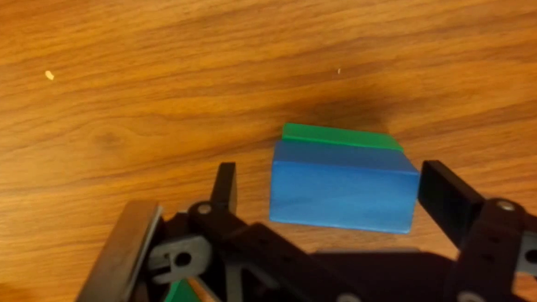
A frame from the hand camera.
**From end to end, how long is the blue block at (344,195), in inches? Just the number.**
2.5

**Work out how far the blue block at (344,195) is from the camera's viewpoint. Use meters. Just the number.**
0.153

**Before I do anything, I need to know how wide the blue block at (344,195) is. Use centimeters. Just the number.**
4.0

